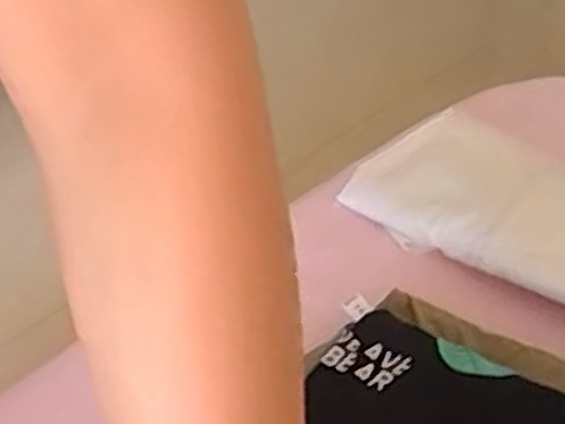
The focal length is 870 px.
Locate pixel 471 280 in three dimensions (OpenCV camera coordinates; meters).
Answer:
(0.130, 0.047, 0.593)

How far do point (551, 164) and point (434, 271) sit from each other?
0.13m

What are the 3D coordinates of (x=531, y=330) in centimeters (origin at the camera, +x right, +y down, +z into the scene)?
(16.8, 7.9, 57.2)

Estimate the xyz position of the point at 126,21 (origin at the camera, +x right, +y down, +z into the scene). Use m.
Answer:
(-0.038, -0.047, 0.227)

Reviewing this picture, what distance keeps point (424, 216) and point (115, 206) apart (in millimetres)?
382

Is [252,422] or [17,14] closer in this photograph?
[17,14]

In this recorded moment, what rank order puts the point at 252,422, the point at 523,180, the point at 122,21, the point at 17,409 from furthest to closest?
the point at 523,180 > the point at 17,409 > the point at 252,422 > the point at 122,21

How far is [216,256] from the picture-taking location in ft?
0.80

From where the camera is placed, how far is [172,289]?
0.24 m

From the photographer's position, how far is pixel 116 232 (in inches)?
9.81

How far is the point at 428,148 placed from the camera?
0.65 metres

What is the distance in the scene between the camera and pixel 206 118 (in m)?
0.24

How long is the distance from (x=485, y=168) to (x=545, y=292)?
0.11 metres

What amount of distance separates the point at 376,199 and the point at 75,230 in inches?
15.25

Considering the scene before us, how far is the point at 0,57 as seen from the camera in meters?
0.25

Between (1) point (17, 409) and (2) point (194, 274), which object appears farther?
(1) point (17, 409)

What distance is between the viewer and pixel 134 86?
23.7 cm

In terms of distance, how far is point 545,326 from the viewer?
1.859 ft

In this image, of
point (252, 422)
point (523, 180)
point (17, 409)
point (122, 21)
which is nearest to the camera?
point (122, 21)

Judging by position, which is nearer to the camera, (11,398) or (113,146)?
(113,146)

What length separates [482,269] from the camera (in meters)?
0.58

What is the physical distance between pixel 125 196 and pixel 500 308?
15.51 inches

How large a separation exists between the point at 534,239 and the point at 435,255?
70 millimetres
